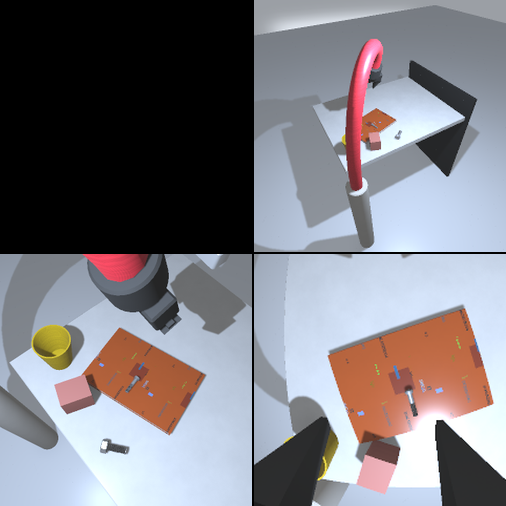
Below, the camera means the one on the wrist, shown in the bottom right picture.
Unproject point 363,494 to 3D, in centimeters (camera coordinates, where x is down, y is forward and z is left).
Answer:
(68.0, 109.8, 10.7)

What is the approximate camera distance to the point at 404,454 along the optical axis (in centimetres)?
35.5

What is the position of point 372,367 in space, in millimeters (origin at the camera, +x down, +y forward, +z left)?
(-20, 328, 11)

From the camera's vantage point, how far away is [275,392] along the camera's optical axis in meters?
1.10

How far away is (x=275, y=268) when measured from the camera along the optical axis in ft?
3.26

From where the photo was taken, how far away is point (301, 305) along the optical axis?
1.148ft

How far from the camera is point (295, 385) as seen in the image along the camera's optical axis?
0.38 meters

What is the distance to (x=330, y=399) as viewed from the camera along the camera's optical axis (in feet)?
1.20

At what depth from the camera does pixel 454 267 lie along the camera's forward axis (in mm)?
288

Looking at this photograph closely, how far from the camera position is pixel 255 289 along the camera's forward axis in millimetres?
1040

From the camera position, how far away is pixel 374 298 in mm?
322
